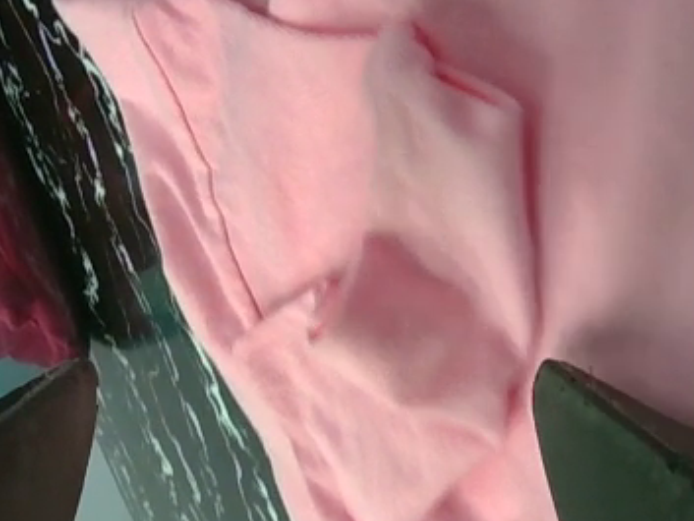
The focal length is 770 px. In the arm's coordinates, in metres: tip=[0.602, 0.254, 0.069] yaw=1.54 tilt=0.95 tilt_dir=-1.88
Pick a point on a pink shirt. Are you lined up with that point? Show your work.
Pink shirt: at (514, 81)
Spot straight below the gripper: (432, 309)
Error right in the image ≈ 0.001 m
Error up in the image ≈ 0.048 m
Image right, in the arm's axes = (cos(yaw), sin(yaw)) = (cos(1.54), sin(1.54)) = (0.031, 1.000)
Image up, in the arm's axes = (-sin(yaw), cos(yaw)) = (-1.000, 0.031)
Move = error right × image right + error up × image up = 0.001 × (0.031, 1.000) + 0.048 × (-1.000, 0.031) = (-0.048, 0.002) m
Target = tip + move = (0.602, 0.254) + (-0.048, 0.002) = (0.554, 0.256) m
Length of the move = √((-0.048)² + 0.002²) = 0.048 m
Lined up (within 0.02 m)? 0.048 ≥ 0.02, so no
